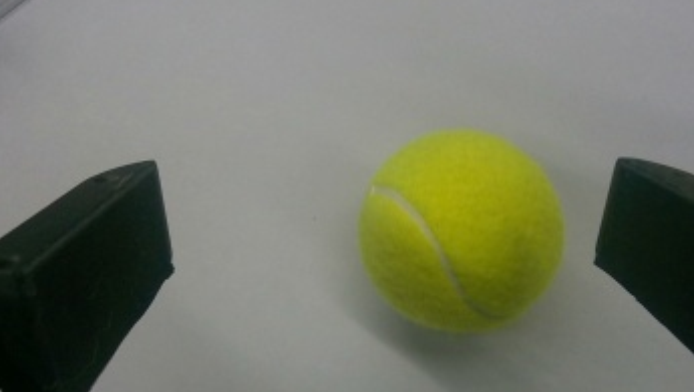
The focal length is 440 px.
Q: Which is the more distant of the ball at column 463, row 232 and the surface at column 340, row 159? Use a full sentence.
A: Given the ball at column 463, row 232 and the surface at column 340, row 159, the farther one from the lens is the surface at column 340, row 159.
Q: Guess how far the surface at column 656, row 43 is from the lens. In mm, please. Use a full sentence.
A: Seen from the camera, the surface at column 656, row 43 lies at a depth of 199 mm.
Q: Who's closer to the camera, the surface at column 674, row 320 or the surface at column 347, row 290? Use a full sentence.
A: Of the surface at column 674, row 320 and the surface at column 347, row 290, the one in front from the camera's view is the surface at column 674, row 320.
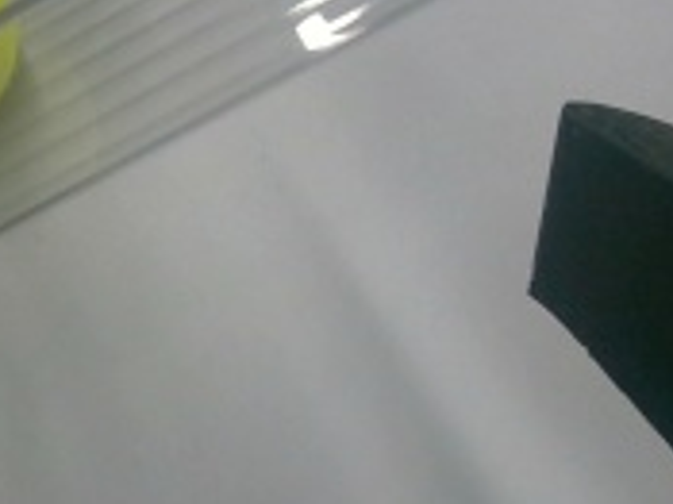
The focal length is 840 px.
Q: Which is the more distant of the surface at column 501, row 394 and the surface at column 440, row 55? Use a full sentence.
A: Given the surface at column 501, row 394 and the surface at column 440, row 55, the farther one from the lens is the surface at column 440, row 55.
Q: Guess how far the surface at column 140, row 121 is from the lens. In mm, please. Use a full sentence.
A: Seen from the camera, the surface at column 140, row 121 lies at a depth of 226 mm.
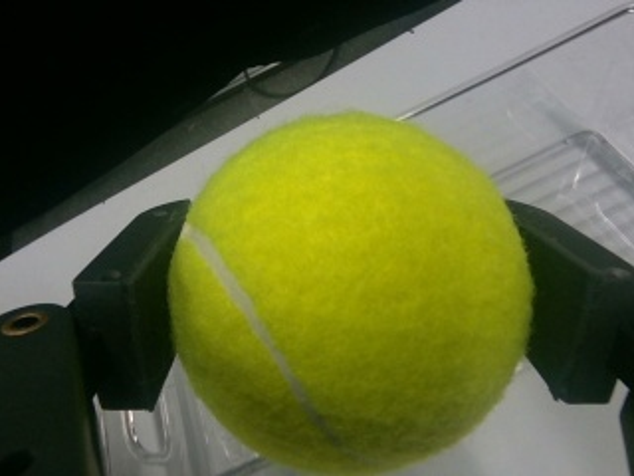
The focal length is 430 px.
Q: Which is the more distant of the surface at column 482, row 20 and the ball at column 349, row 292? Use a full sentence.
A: Given the surface at column 482, row 20 and the ball at column 349, row 292, the farther one from the lens is the surface at column 482, row 20.
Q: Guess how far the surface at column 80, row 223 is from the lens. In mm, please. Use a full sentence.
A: Seen from the camera, the surface at column 80, row 223 lies at a depth of 302 mm.
